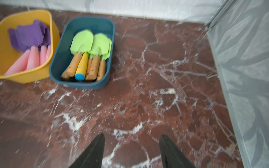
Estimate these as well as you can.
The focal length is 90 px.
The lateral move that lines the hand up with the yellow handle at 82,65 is 6.0 in left.
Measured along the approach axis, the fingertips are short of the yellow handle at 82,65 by 8.5 in.
